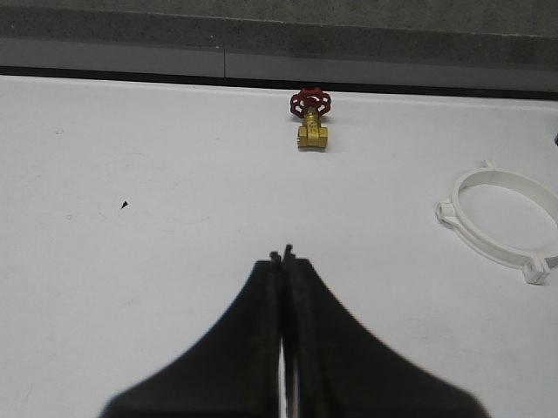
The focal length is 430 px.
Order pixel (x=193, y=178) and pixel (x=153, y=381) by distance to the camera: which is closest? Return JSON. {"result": "pixel (x=153, y=381)"}
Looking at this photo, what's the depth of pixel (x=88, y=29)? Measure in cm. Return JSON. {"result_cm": 54.4}
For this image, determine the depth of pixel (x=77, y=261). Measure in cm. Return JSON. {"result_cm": 38.4}
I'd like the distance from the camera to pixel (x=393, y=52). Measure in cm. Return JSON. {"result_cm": 56.4}
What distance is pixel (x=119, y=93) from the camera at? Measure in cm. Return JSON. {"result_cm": 57.2}
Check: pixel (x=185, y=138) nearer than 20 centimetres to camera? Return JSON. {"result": false}
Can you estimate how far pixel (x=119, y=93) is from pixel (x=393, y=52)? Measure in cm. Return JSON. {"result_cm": 36.6}
